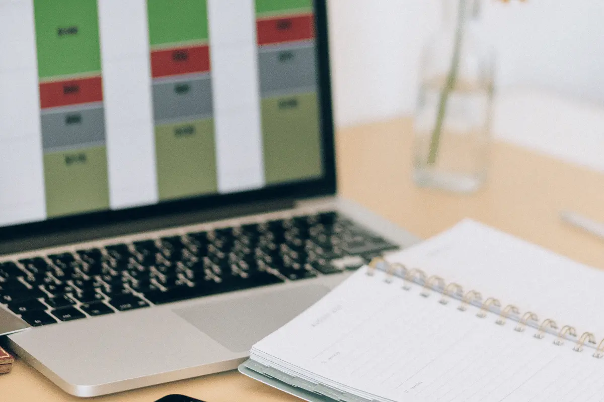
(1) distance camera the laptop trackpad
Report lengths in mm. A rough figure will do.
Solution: 770
